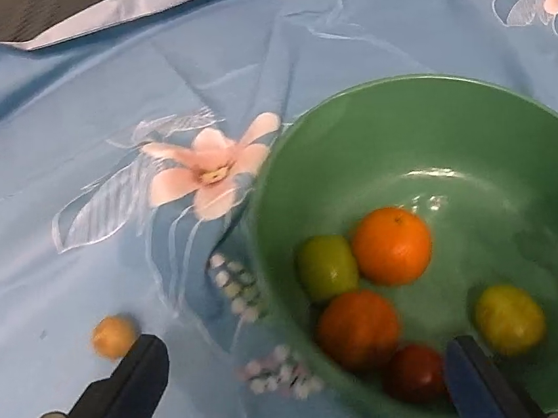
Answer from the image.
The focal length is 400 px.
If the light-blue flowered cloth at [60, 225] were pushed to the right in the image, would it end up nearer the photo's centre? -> yes
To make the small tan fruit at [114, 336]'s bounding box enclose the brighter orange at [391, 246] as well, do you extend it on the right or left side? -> right
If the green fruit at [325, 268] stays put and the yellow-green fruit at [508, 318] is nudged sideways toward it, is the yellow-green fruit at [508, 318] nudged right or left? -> left
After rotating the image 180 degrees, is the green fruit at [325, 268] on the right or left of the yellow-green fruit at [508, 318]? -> right
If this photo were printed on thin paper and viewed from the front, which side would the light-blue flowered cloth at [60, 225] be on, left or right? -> left
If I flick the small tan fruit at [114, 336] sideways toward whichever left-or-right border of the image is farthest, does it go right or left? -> right
